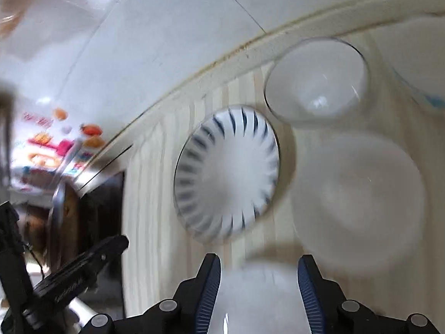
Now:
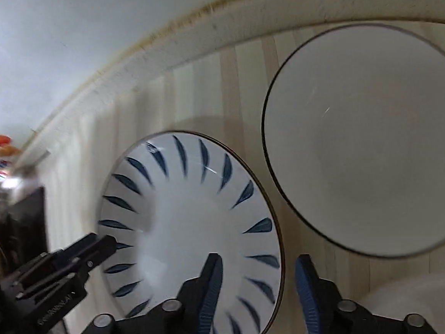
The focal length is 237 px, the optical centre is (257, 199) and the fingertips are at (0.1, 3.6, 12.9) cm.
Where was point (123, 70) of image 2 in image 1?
[196, 84]
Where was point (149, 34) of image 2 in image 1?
[211, 62]
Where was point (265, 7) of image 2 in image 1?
[271, 44]
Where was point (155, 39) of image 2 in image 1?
[216, 65]
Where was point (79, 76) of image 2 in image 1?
[168, 87]
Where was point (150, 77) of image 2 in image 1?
[214, 88]
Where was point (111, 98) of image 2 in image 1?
[188, 102]
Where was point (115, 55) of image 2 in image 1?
[192, 74]
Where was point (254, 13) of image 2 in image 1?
[267, 47]
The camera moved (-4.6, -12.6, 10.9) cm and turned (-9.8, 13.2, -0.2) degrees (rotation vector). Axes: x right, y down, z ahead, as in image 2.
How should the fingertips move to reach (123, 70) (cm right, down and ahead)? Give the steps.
Same point in image 1: (196, 84)
Lens distortion: noticeable, but triangulation still works here
Corrected for the turn = (196, 84) rotated by (9.8, -13.2, 0.2) degrees = (122, 13)
Shift in y = 13 - 70 = -57 px
Pixels from centre = 13 - 199 = -186 px
Depth = (focal length * move down - pixels from centre * move ahead) / shift = (237 * (-12.6) - (-186) * 10.9) / (-57) = (-2986.2 - (-2027.4)) / (-57) = -958.8 / (-57) = 16.8 cm
Right of the camera: about -12.3 cm
Down from the camera: about -11.9 cm
From the fingertips = (right, down, depth) - fingertips = (-12.3, -11.9, 16.8) - (0.1, 3.6, 12.9) = (-12.4, -15.5, 3.9) cm
Between the fingers? no
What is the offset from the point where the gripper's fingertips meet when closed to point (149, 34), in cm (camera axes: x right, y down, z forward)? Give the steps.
Same point in image 1: (211, 62)
Lens distortion: noticeable, but triangulation still works here
Corrected for the turn = (211, 62) rotated by (9.8, -13.2, 0.2) degrees = (140, -14)
Shift in y = -14 - 34 = -48 px
Pixels from centre = -14 - 199 = -213 px
Depth = (focal length * move down - pixels from centre * move ahead) / shift = (237 * (-12.6) - (-213) * 10.9) / (-48) = (-2986.2 - (-2321.7)) / (-48) = -664.5 / (-48) = 13.8 cm
Right of the camera: about -8.6 cm
Down from the camera: about -12.9 cm
From the fingertips = (right, down, depth) - fingertips = (-8.6, -12.9, 13.8) - (0.1, 3.6, 12.9) = (-8.7, -16.5, 0.9) cm
Between the fingers? no
